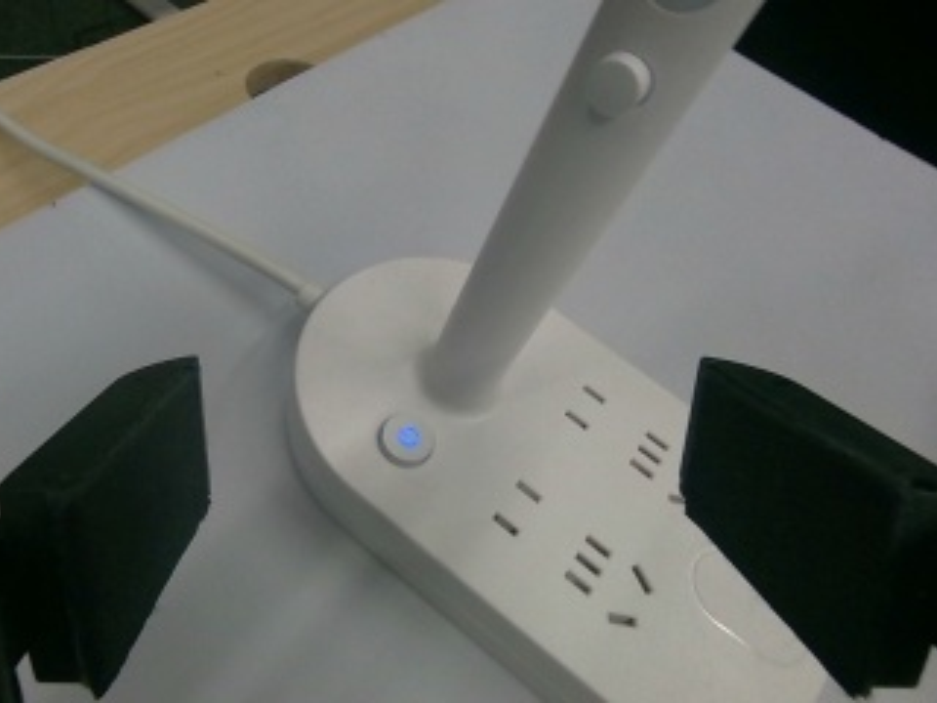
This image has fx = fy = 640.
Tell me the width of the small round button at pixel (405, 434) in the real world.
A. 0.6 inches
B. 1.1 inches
A. 0.6 inches
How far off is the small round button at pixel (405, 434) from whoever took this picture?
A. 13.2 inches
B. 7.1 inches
B. 7.1 inches
